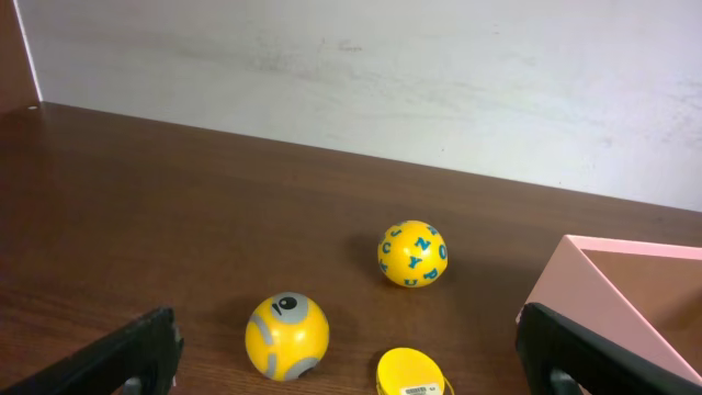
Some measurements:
Query: What distance separates pixel [369, 277] from the camera?
Result: The camera depth at pixel [369, 277] is 36.1 cm.
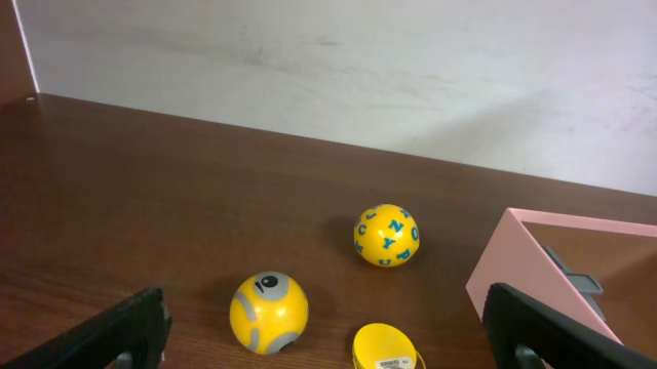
Query: What distance separates pixel [371, 218] from the camera?
Result: The camera depth at pixel [371, 218] is 33.1 cm.
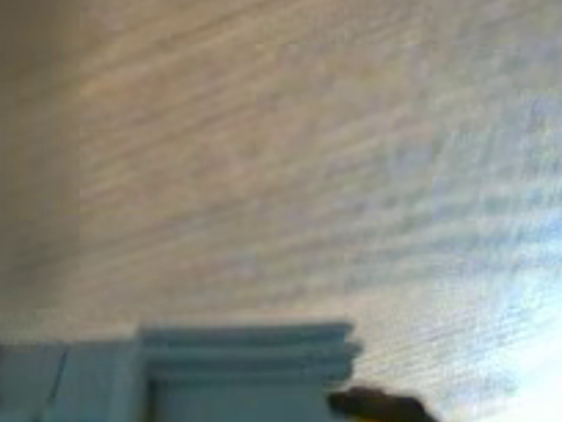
Query: What distance separates pixel [210, 73] from the camera?
Result: The camera depth at pixel [210, 73] is 16.7 cm.
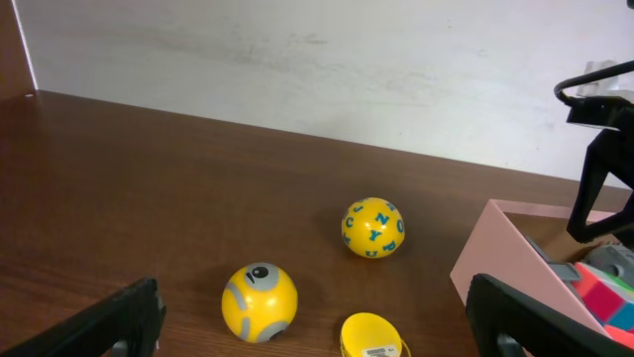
Query: What distance separates pixel [302, 134] from the camera?
Result: The camera depth at pixel [302, 134] is 62.1 cm.
